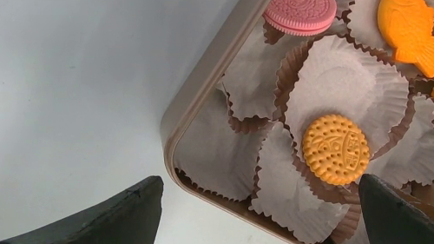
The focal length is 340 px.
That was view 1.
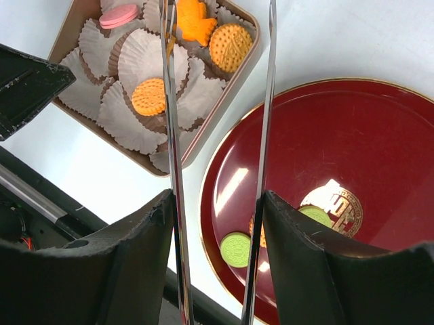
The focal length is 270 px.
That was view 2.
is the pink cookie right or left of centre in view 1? right
